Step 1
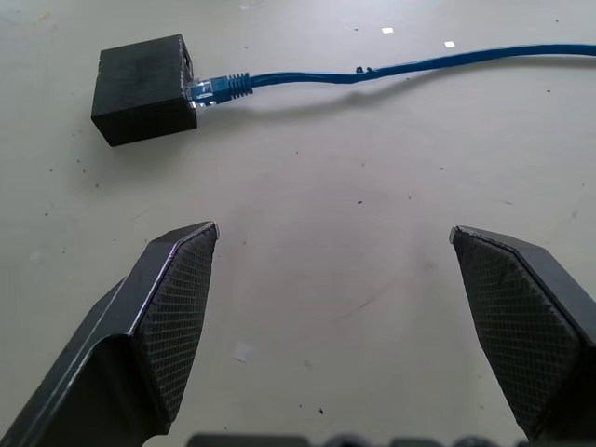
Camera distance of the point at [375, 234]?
From the viewpoint of this photo, the point at [375, 234] is 5.2in away.

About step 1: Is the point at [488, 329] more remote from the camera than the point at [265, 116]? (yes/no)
No

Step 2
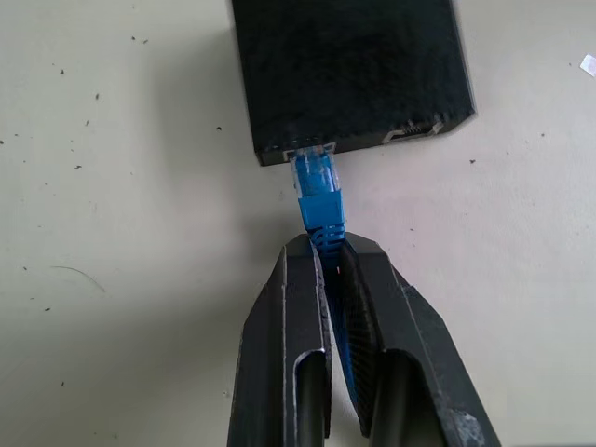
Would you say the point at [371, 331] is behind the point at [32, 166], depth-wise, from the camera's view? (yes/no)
No

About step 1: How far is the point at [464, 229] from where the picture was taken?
The image puts the point at [464, 229] at a depth of 3.9in.

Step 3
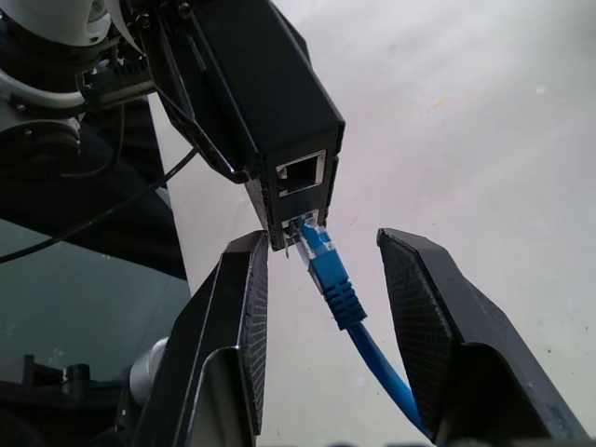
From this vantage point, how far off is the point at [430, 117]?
The scene depth at the point at [430, 117] is 10.3in.

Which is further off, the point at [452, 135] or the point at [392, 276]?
Of the point at [452, 135] and the point at [392, 276], the one farther from the camera is the point at [452, 135].

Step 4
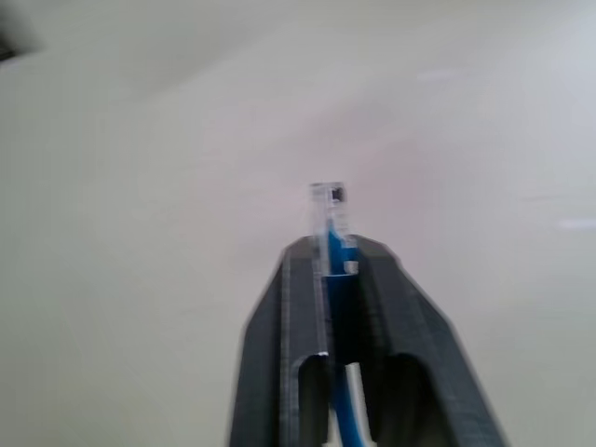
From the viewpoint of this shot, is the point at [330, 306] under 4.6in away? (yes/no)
Yes

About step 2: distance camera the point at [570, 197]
From the lens, the point at [570, 197] is about 4.0in away.

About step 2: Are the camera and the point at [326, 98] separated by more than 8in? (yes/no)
No

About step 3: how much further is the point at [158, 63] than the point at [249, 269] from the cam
Depth-wise, the point at [158, 63] exceeds the point at [249, 269] by 1.2in.

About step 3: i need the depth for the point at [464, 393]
The depth of the point at [464, 393] is 2.5in.

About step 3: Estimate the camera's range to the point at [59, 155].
The point at [59, 155] appears at a camera distance of 9.4in.

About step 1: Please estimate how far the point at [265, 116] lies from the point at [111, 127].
As the crow flies, the point at [265, 116] to the point at [111, 127] is 2.7in.

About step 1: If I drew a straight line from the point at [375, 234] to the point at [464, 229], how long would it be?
The Euclidean distance from the point at [375, 234] to the point at [464, 229] measures 1.4in.

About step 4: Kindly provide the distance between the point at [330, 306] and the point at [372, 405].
In the real scene, the point at [330, 306] and the point at [372, 405] are separated by 0.8in, point to point.

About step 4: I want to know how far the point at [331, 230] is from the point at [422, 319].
The distance of the point at [331, 230] from the point at [422, 319] is about 1.2in.

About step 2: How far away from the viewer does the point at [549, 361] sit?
The point at [549, 361] sits 3.9in from the camera.

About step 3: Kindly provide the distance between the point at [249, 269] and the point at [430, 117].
The Euclidean distance from the point at [249, 269] to the point at [430, 117] measures 9.1in.

